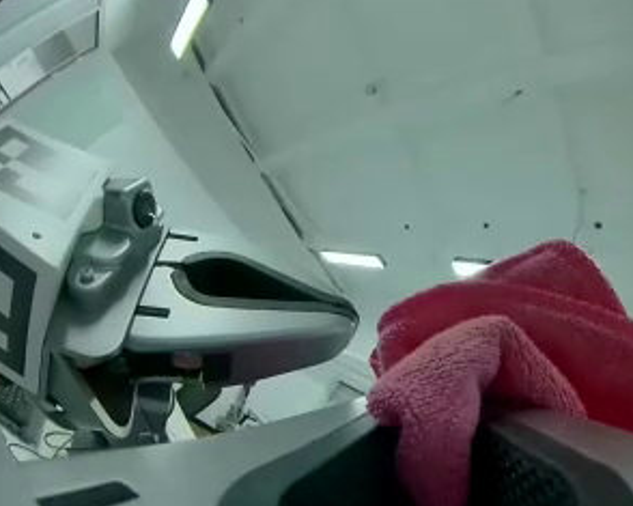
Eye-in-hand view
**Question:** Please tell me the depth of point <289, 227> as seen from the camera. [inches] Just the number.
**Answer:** 212.4

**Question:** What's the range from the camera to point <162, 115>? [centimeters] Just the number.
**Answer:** 421.1

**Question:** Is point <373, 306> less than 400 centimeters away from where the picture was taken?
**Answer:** no

